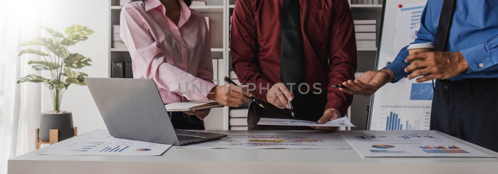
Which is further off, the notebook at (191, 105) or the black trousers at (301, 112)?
black trousers
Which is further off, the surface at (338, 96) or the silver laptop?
surface at (338, 96)
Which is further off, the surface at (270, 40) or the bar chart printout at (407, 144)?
surface at (270, 40)
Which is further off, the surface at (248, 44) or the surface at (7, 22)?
surface at (7, 22)
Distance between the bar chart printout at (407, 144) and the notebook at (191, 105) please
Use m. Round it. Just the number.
0.6
